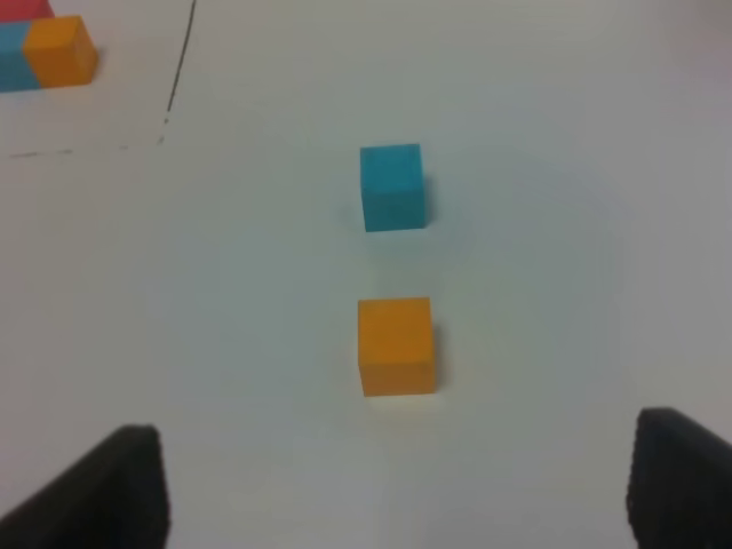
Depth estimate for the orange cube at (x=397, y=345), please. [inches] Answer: 14 inches.
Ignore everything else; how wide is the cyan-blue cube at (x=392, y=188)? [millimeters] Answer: That'd be about 41 millimeters.
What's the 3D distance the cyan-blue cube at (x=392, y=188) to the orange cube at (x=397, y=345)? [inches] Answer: 5 inches
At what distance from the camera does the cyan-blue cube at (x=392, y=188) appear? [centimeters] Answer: 43 centimeters from the camera.
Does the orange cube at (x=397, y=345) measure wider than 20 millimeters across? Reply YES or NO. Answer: YES.
